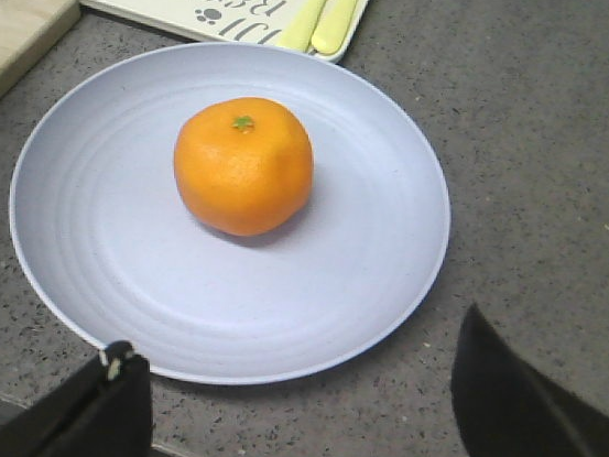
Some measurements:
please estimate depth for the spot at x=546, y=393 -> Approximately 3.4 inches.
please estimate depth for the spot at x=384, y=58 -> Approximately 16.2 inches.
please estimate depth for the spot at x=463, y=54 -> Approximately 16.7 inches.
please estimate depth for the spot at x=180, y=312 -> Approximately 10.6 inches.
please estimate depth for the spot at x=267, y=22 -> Approximately 16.3 inches.
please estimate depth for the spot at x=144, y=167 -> Approximately 12.7 inches.
